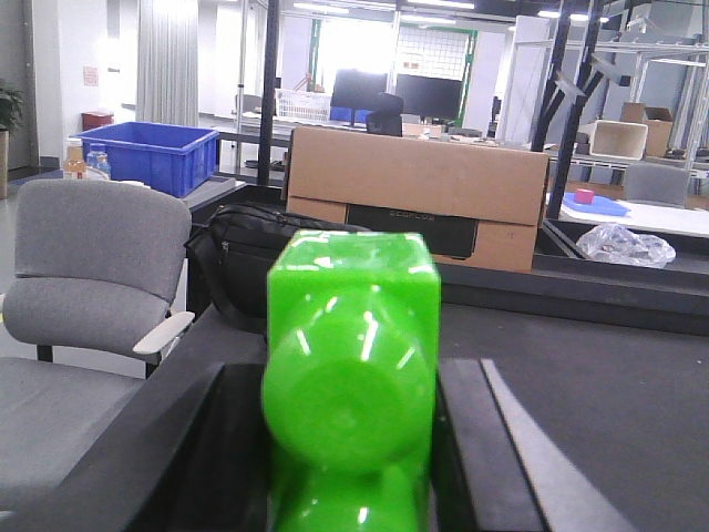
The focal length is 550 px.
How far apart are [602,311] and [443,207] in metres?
0.34

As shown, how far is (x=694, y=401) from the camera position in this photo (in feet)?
2.44

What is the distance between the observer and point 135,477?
0.07m

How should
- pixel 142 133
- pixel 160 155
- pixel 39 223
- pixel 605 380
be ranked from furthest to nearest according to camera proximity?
pixel 142 133 > pixel 160 155 > pixel 39 223 > pixel 605 380

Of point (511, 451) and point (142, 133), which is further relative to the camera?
point (142, 133)

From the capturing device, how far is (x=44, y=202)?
1251 millimetres

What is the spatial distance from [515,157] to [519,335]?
30.3 centimetres

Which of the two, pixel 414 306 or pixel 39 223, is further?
pixel 39 223

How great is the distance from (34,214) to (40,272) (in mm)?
131

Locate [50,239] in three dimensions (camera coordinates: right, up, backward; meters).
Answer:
(-0.658, 0.003, -1.249)

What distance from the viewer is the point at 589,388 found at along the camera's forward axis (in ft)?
2.46

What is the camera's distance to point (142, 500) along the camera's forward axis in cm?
6.7

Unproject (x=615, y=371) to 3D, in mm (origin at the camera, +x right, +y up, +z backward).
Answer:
(400, -191, -807)

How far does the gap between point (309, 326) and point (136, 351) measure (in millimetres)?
1041

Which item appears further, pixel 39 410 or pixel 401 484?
pixel 39 410

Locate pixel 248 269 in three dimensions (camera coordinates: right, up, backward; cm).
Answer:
(-14.1, -4.4, -83.3)

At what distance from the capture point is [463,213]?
96.8 centimetres

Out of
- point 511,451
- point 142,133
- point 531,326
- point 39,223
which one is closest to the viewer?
point 511,451

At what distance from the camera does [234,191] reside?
158.0 centimetres

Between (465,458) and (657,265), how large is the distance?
1771 mm

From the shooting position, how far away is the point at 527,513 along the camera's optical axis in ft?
0.21

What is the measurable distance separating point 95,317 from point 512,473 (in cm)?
128.7

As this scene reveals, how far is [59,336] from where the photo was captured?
1224mm
